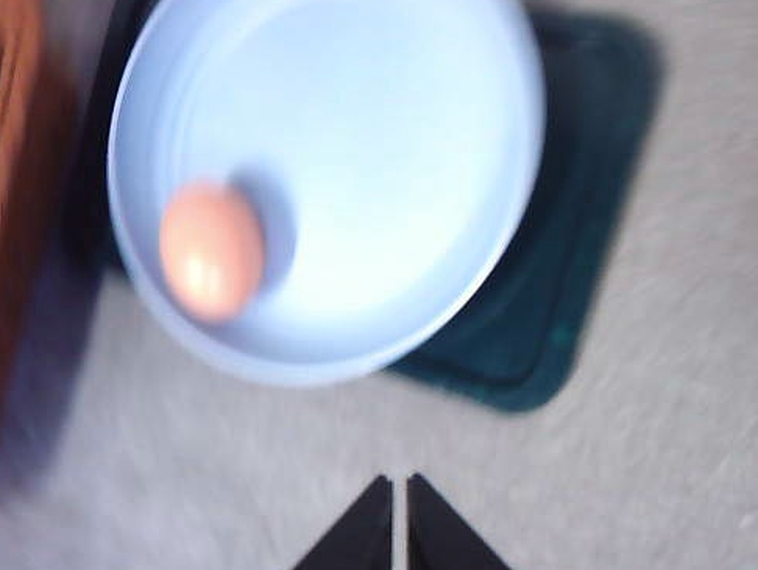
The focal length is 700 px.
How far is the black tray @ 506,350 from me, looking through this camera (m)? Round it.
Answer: 0.29 metres from the camera.
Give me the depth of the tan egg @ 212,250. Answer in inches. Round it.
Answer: About 12 inches from the camera.
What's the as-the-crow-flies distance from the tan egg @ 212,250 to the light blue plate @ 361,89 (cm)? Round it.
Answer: Somewhere around 9 centimetres.
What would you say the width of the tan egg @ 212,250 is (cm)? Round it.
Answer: Around 4 centimetres, I'd say.
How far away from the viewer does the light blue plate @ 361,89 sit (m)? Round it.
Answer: The light blue plate @ 361,89 sits about 0.31 metres away.
